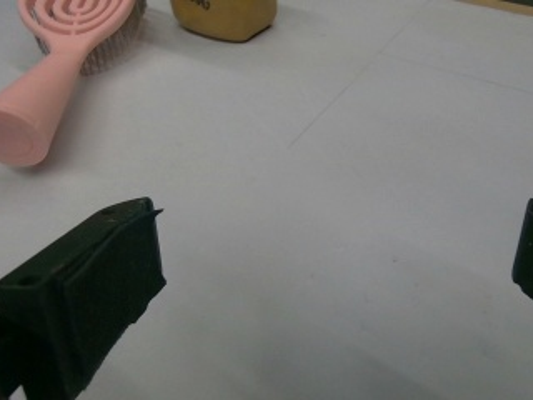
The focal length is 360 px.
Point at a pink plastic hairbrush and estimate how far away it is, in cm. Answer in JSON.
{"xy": [84, 29], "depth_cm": 23.2}
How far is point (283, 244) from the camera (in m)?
0.154
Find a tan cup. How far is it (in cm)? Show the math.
Location: (227, 20)
Edges: (179, 20), (272, 20)
Span in the image = 272 - 179 = 93 px
Physical span ≈ 7.4 cm
Distance = focal length * physical span / span in the image = 360 * 7.4 / 93 = 28.6 cm
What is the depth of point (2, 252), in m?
0.148
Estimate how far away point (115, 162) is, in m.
0.186
